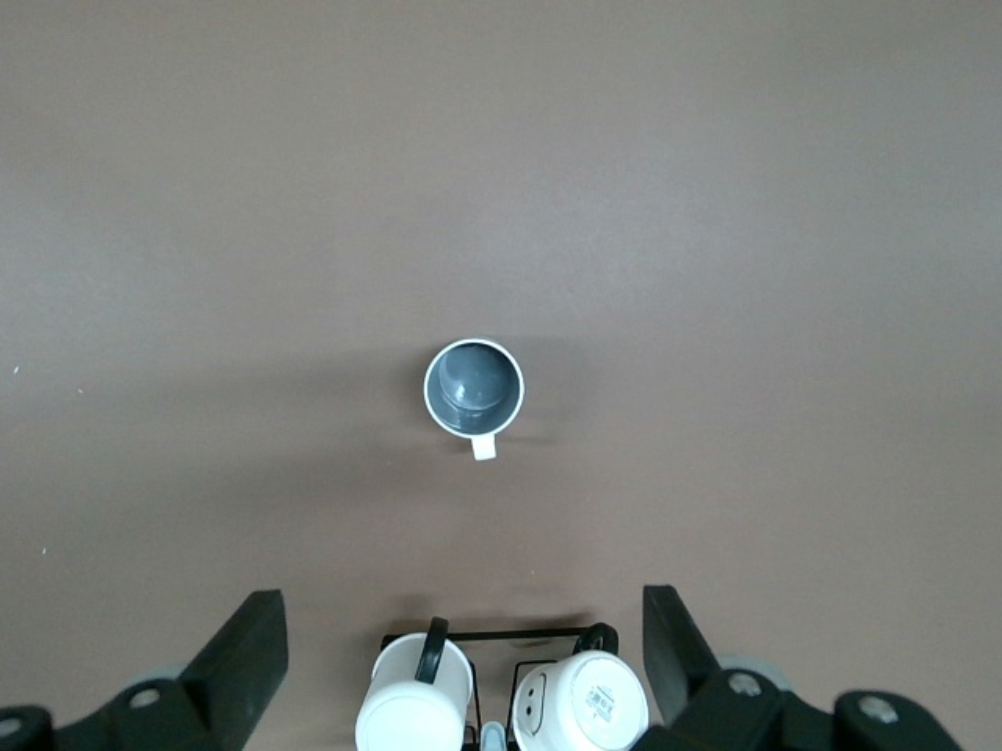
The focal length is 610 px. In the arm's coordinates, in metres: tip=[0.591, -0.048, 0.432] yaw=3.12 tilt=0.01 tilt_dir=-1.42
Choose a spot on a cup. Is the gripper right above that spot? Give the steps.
Cup: pixel (475, 384)
Spot straight below the gripper: (490, 389)
Offset right in the picture ≈ -0.014 m
Offset up in the picture ≈ 0.006 m
Picture right, in the arm's axes = (cos(yaw), sin(yaw)) = (cos(3.12), sin(3.12)) = (-1.000, 0.022)
Picture up, in the arm's axes = (-sin(yaw), cos(yaw)) = (-0.022, -1.000)
Move = offset right · picture right + offset up · picture up = -0.014 · (-1.000, 0.022) + 0.006 · (-0.022, -1.000) = (0.014, -0.006) m
Target = tip + move = (0.591, -0.048) + (0.014, -0.006) = (0.605, -0.054) m
Length of the move = √(0.014² + (-0.006)²) = 0.015 m
Lined up (within 0.02 m)? 0.015 < 0.02, so yes
